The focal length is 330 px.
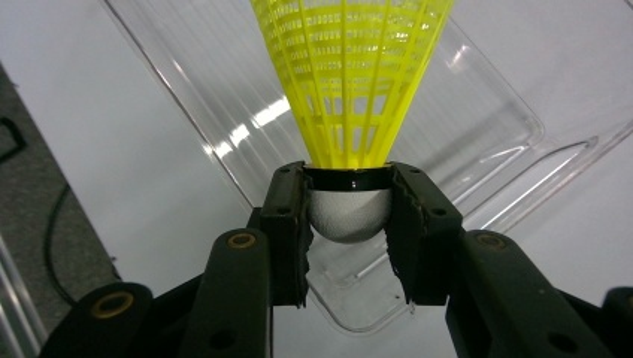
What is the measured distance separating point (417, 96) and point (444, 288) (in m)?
0.140

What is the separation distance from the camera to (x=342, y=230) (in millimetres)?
91

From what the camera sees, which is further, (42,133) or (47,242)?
(47,242)

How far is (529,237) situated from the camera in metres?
0.181

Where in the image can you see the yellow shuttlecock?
(354, 82)

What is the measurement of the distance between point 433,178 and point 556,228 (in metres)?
0.074

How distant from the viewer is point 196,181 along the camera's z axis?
186 mm

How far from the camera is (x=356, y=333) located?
6.88 inches

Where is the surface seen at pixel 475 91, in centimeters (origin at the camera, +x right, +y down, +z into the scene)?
(9.4, -5.2, 19.1)

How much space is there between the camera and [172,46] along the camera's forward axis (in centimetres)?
19.6

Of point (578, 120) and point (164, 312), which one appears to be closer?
point (164, 312)

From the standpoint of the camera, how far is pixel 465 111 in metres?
0.190

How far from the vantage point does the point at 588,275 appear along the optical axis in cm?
17.8

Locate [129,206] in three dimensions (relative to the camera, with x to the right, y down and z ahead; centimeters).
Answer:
(-10.8, 1.6, 18.5)

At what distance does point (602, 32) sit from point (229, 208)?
0.813ft

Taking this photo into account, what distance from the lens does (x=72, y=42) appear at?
198 millimetres

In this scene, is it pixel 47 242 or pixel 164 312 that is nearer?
pixel 164 312
